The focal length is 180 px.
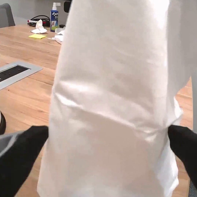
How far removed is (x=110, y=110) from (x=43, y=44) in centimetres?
89.0

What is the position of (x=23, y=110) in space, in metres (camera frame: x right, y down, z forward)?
(-0.177, 0.028, 0.424)

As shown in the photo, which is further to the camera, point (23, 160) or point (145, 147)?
point (145, 147)

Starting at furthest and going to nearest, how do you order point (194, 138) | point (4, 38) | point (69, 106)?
point (4, 38)
point (69, 106)
point (194, 138)

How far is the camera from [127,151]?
0.376ft

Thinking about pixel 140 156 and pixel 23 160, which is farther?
pixel 140 156

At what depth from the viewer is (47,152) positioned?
12.4cm

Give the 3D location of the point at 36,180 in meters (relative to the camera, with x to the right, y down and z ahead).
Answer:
(-0.097, 0.129, 0.280)

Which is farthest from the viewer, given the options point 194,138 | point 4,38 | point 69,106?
point 4,38

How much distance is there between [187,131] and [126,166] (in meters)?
0.048

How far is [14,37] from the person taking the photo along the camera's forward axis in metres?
0.950

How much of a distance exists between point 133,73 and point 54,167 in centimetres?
8.2

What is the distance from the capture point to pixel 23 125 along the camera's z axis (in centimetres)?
38.1

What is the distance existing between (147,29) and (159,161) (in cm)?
8.6

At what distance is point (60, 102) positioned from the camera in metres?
0.108

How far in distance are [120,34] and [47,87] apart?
0.466 meters

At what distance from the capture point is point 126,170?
122 millimetres

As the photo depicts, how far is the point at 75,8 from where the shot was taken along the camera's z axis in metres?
0.097

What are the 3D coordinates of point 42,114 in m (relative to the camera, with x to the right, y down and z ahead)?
(-0.130, 0.039, 0.418)

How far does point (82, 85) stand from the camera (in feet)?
0.343

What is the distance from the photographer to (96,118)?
10.6 cm

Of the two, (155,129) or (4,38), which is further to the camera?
(4,38)

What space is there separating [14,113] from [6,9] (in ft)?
3.691
